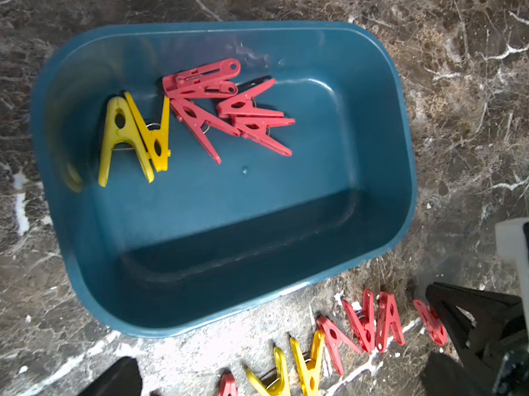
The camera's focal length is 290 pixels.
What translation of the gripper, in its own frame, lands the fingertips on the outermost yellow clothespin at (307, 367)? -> Move 2.6 centimetres right, 16.0 centimetres down and 11.3 centimetres forward.
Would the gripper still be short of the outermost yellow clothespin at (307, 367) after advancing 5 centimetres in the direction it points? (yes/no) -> yes
